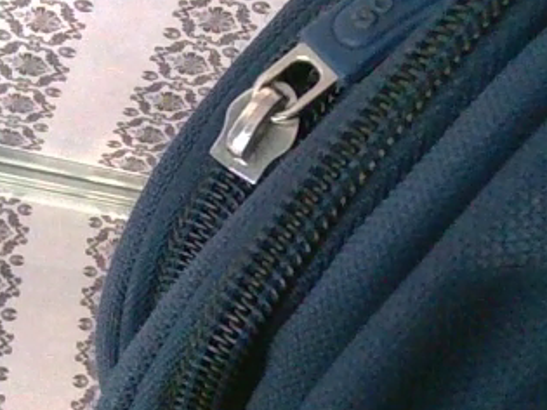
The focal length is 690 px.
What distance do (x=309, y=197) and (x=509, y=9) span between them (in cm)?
3.0

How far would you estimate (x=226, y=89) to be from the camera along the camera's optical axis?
97mm

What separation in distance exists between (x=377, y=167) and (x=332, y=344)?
0.020m

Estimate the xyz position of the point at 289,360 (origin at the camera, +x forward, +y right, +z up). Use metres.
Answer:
(0.074, 0.002, -0.017)

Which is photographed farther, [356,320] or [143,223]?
[143,223]

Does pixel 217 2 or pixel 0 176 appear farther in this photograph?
pixel 0 176

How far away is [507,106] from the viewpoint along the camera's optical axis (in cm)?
6.9

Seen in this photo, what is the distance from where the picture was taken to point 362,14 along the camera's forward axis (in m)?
0.088

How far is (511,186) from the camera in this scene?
0.217ft

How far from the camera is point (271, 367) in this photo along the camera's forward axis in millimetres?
77

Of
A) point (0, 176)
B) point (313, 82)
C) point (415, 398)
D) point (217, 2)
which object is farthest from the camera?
point (0, 176)

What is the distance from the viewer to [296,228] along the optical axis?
0.078 m

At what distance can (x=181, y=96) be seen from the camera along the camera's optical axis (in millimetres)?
660

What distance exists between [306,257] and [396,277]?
0.038ft

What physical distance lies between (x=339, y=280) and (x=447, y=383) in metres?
0.015

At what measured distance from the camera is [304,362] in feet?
0.239

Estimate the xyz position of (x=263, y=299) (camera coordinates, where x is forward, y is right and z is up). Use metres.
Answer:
(0.079, -0.001, -0.011)

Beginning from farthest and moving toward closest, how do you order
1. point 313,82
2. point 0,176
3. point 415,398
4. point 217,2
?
point 0,176, point 217,2, point 313,82, point 415,398

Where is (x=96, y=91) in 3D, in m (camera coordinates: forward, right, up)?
(0.651, -0.169, 0.109)

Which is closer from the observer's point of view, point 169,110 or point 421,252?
point 421,252

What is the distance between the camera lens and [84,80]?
636 millimetres
